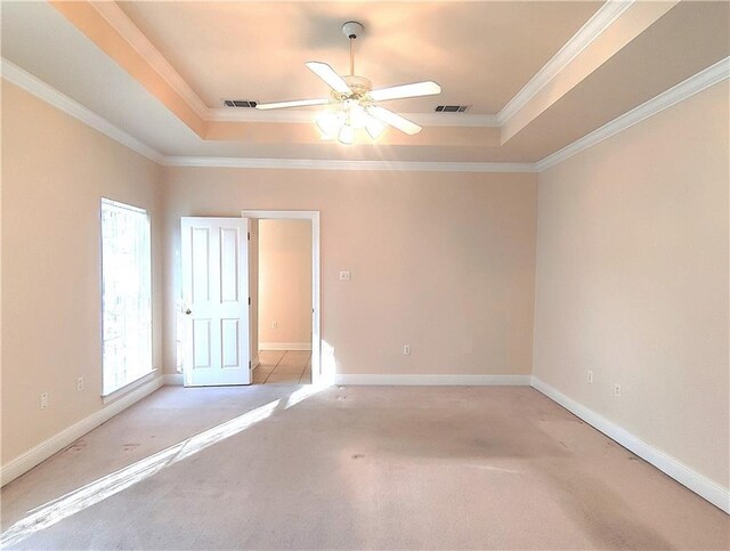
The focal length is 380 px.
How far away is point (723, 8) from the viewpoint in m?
1.79

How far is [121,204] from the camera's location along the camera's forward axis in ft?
12.5

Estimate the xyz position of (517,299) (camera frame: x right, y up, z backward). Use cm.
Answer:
(189, -30, -477)

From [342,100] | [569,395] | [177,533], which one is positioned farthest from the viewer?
[569,395]

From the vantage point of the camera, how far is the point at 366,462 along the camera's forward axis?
2830mm

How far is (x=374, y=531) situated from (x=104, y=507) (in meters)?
1.62

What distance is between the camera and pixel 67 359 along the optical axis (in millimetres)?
3049

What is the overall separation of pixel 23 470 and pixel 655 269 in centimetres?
470

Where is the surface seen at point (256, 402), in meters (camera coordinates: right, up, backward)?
(-1.16, -1.35, -4.11)

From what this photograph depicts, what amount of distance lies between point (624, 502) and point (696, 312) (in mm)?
1301

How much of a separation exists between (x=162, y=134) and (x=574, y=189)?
415 cm

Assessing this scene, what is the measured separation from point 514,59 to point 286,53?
5.46ft

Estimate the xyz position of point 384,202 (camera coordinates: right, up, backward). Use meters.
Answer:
(0.24, 0.89, -4.68)

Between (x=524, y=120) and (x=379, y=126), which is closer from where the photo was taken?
(x=379, y=126)

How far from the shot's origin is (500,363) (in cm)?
477

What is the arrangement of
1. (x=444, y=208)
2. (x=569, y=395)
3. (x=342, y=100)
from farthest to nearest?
(x=444, y=208)
(x=569, y=395)
(x=342, y=100)

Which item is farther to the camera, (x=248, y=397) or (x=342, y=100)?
(x=248, y=397)

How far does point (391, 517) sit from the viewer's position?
2211mm

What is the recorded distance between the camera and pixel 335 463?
281 cm

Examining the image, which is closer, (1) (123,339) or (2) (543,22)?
(2) (543,22)

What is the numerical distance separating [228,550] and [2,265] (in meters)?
2.24

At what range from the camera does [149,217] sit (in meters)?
4.38

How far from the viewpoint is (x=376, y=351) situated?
474 cm
